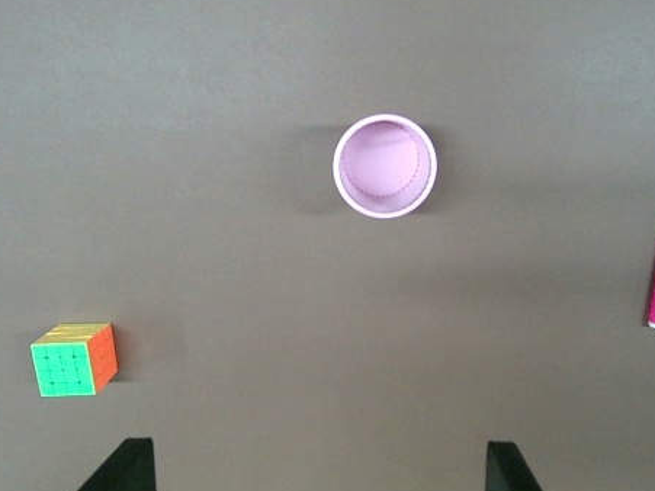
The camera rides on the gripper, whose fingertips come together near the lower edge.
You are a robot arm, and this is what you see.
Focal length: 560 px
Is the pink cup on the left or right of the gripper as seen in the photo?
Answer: Going by the photo, right.
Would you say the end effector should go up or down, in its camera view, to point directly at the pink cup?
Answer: Go up to aim at the pink cup.
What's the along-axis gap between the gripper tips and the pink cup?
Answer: Roughly 16.2in ahead of the tips.
